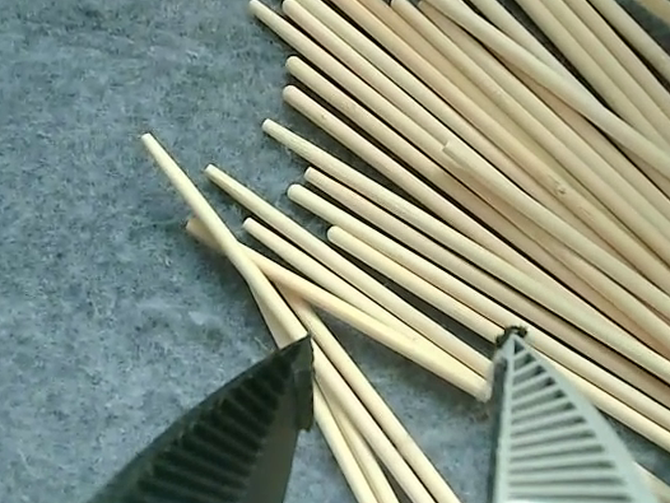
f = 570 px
How far is point [46, 465] from point [357, 200]?
[A] 134 millimetres
[B] 189 millimetres
[C] 96 millimetres
[D] 68 millimetres
A
Could you estimate how far point [87, 131] is from the camera?
[A] 113 millimetres
[B] 357 millimetres
[C] 201 millimetres
C
Report the depth value at point [433, 334].
[A] 93 millimetres
[B] 184 millimetres
[C] 47 millimetres
B
Where along the depth axis is point [357, 200], counting from the camera?
[A] 191 millimetres
[B] 110 millimetres
A
Can you estimate how far point [433, 334] is from point [87, 131]?
[A] 137 millimetres
[B] 426 millimetres
[C] 752 millimetres
[D] 241 millimetres
A
